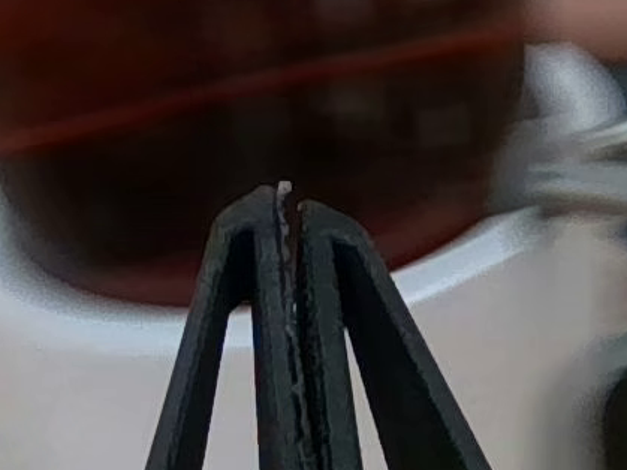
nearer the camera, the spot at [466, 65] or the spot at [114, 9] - the spot at [114, 9]
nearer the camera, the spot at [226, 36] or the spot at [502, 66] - the spot at [226, 36]
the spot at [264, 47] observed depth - 244 mm
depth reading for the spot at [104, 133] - 253 mm
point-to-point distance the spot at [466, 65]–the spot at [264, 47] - 60 mm
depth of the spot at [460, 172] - 277 mm
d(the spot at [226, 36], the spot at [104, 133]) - 41 mm
